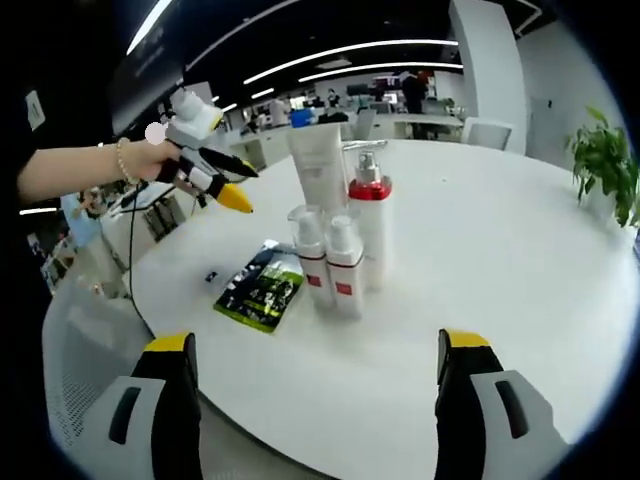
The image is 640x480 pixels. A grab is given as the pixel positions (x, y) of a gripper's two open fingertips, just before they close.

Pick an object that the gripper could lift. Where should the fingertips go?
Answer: [[291, 238], [367, 248]]

